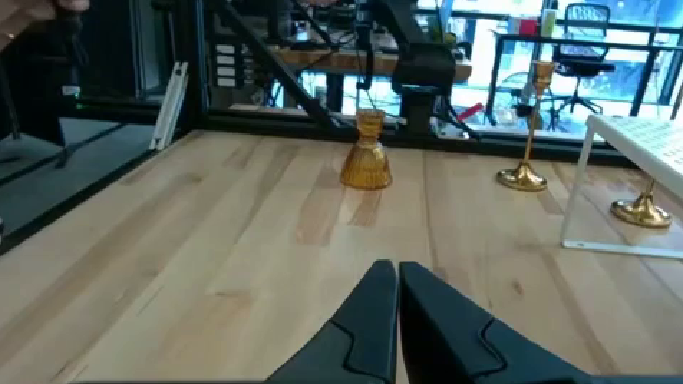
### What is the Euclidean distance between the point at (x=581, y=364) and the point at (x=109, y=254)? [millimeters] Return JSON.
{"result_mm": 396}

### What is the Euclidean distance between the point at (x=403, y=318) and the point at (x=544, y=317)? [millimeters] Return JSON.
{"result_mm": 318}

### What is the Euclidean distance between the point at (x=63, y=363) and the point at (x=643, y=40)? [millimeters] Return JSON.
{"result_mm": 3886}

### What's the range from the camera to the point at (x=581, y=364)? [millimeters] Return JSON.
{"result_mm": 313}

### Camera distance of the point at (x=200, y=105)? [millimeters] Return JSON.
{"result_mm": 757}

